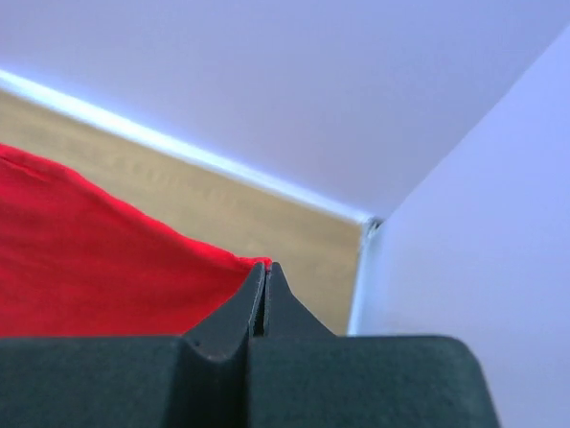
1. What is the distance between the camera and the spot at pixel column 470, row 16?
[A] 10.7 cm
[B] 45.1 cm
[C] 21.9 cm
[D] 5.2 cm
[B]
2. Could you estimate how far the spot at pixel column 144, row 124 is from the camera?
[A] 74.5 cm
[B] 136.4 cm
[A]
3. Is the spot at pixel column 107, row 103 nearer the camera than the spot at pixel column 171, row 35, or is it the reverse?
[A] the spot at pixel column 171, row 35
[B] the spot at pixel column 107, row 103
[A]
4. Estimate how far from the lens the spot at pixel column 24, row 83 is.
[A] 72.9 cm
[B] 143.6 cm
[A]
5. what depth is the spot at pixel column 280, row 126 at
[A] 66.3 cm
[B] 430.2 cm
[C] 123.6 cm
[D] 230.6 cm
[A]
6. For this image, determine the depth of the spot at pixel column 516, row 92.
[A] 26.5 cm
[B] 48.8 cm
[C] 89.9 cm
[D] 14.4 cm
[B]
